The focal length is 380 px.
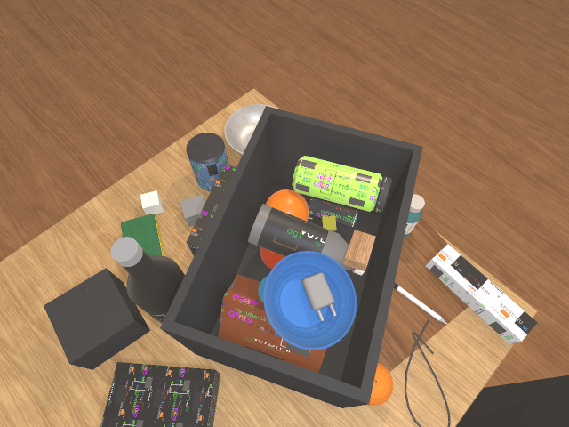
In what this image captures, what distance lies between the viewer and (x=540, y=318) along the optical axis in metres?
1.43

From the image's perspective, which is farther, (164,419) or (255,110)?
(255,110)

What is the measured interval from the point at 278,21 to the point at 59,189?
1.48 m

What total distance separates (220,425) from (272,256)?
28.2 cm

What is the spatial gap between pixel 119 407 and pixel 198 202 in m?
0.37

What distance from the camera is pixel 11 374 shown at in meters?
0.65

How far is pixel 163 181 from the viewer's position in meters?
0.83

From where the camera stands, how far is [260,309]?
1.910 feet

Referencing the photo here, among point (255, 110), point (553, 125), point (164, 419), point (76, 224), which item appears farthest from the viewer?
point (553, 125)

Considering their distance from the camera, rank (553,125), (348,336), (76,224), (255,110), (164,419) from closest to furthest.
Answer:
(164,419)
(348,336)
(76,224)
(255,110)
(553,125)

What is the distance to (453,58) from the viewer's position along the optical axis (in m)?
2.08

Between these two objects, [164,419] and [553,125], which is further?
[553,125]

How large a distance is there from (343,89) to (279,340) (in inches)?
64.23

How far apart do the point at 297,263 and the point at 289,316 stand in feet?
0.24

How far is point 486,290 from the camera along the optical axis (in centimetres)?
67.9

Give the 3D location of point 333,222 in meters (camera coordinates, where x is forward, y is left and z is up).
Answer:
(0.698, -0.090, -0.017)

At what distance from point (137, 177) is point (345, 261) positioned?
20.15 inches

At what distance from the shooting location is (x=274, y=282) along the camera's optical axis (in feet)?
1.76

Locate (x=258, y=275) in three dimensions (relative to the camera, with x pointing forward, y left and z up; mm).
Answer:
(726, 50, -117)

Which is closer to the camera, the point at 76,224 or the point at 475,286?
the point at 475,286

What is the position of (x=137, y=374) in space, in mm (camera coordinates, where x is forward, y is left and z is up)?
(592, 226, -248)

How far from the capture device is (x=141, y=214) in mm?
790

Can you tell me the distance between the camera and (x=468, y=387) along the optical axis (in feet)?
2.10
